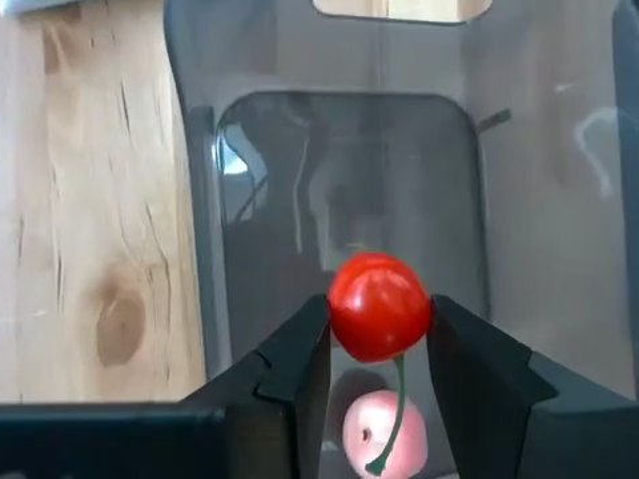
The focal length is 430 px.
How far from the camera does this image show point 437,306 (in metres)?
0.10

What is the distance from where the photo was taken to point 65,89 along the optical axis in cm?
17.4

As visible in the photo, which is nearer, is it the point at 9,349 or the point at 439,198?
the point at 9,349

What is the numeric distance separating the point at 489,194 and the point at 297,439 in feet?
0.57

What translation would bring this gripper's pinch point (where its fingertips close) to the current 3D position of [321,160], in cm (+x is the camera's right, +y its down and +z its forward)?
(-1.6, -5.5, 8.4)

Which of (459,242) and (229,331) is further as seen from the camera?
(459,242)

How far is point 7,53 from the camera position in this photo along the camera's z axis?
171 millimetres

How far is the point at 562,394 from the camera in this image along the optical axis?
0.190 ft

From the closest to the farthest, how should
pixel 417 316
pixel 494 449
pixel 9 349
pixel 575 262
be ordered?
pixel 494 449 < pixel 417 316 < pixel 9 349 < pixel 575 262

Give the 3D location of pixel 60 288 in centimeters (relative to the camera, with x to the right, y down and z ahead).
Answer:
(-9.8, 1.9, 17.0)

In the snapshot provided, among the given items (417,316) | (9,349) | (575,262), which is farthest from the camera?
(575,262)

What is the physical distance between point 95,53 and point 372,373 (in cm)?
17.6

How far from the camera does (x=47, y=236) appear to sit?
0.557 ft

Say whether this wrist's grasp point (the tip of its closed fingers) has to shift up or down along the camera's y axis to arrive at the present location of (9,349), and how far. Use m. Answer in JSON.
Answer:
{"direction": "down", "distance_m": 0.021}

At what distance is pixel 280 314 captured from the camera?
0.608 feet

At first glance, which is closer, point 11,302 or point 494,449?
point 494,449

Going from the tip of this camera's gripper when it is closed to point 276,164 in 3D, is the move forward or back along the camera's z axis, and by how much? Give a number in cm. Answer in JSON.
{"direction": "forward", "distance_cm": 8.0}

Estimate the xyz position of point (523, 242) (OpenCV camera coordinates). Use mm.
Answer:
(98, 2, 201)

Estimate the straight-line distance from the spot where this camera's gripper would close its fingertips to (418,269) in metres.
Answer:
0.10

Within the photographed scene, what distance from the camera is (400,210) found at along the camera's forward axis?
199mm

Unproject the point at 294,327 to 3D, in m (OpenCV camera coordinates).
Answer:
(-0.005, 0.017, 0.085)

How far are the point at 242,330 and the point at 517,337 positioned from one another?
0.430 feet

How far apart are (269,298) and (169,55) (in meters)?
0.11

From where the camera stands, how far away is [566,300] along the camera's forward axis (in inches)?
7.74

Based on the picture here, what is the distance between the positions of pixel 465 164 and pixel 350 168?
5.8cm

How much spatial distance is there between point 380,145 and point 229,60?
75 mm

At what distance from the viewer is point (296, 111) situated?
0.627 feet
